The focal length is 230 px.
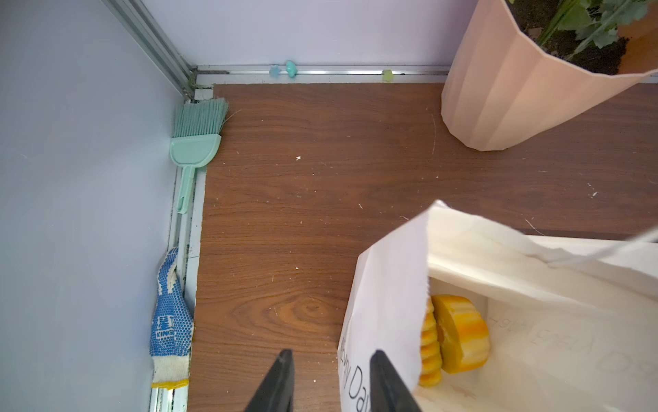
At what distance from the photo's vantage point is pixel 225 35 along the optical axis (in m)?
0.398

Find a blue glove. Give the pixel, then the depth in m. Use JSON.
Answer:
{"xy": [170, 321], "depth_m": 0.369}

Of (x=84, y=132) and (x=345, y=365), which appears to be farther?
(x=84, y=132)

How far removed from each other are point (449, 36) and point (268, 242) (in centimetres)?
44.6

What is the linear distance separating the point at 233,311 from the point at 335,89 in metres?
0.411

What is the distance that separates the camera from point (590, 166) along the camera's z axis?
1.276 feet

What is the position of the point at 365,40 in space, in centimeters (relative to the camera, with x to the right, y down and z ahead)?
(6.5, -29.1, 40.3)

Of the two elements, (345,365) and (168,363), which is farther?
(168,363)

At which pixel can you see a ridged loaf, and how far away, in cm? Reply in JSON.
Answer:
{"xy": [429, 349], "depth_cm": 27.3}

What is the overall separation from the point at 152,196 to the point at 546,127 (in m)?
0.603

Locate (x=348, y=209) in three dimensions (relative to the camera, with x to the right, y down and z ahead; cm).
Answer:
(3.4, -1.3, 39.2)

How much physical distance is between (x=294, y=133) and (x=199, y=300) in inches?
12.29

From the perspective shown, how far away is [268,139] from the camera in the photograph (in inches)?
16.70

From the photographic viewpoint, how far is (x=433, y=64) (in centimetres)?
44.4

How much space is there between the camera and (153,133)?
396 mm

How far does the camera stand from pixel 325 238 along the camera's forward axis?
0.383 m

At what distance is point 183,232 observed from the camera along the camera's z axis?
0.407 m

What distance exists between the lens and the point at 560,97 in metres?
0.244

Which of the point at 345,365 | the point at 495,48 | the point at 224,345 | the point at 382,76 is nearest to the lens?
the point at 345,365

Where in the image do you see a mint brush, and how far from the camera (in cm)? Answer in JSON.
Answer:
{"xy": [196, 143], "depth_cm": 42.1}

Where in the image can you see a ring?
[459,331]
